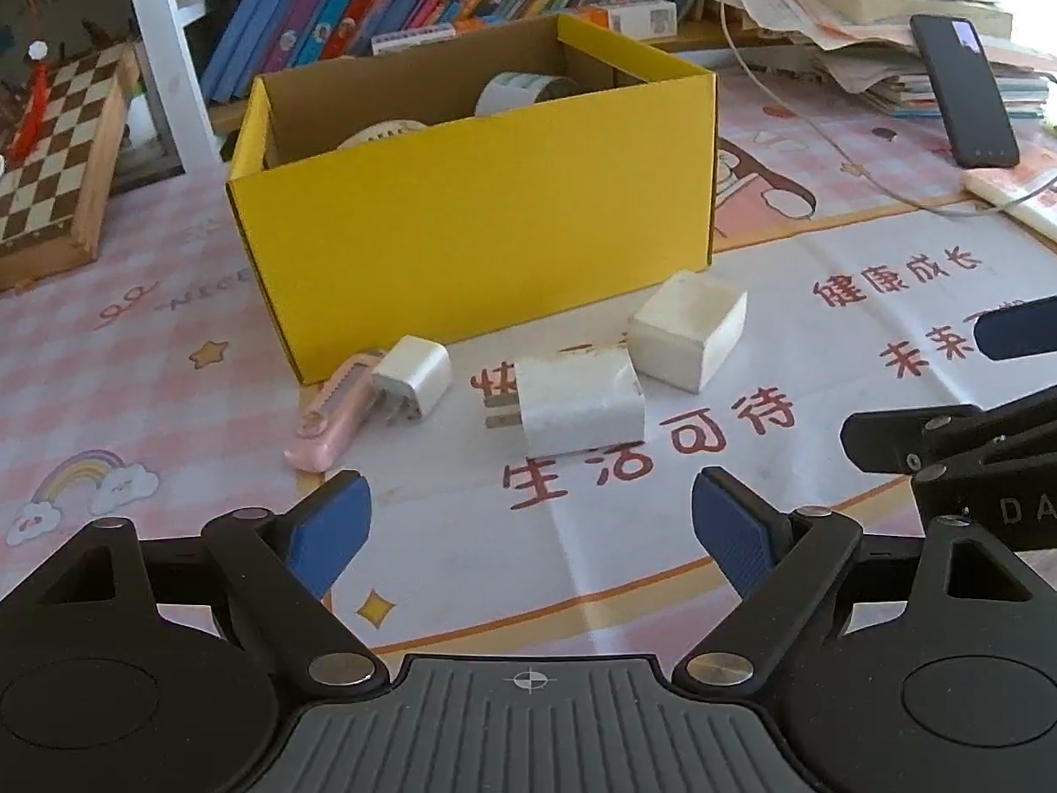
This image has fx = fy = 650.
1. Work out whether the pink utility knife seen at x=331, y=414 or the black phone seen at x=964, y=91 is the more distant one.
the black phone
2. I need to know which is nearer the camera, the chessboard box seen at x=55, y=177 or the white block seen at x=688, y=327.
the white block
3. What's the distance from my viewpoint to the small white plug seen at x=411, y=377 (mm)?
roughly 283mm
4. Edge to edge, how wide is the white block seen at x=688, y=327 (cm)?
roughly 4.6cm
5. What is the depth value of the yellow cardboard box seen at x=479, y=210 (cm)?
roughly 29.7cm
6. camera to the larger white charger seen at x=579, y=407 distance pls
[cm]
roughly 25.9cm
